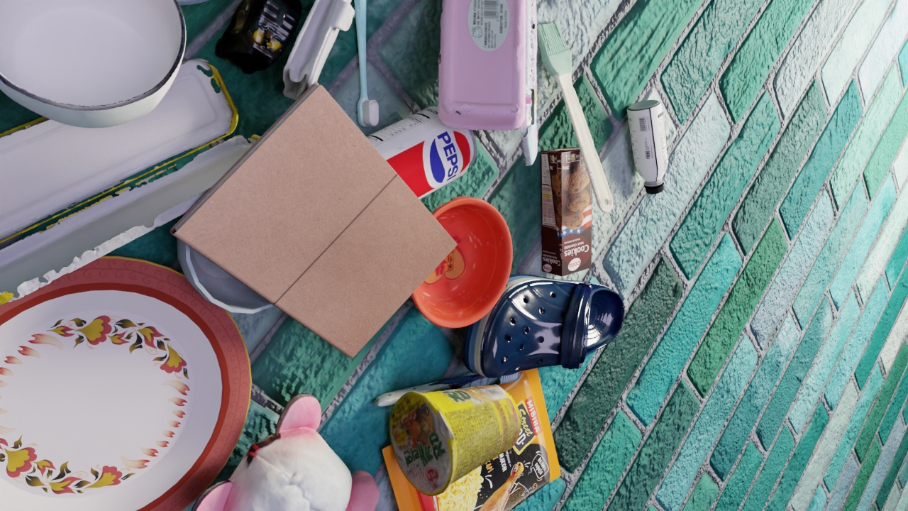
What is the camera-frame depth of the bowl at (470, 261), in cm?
64.9
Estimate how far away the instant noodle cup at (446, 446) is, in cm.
65.1
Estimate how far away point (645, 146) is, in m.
0.799
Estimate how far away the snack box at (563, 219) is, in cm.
75.2
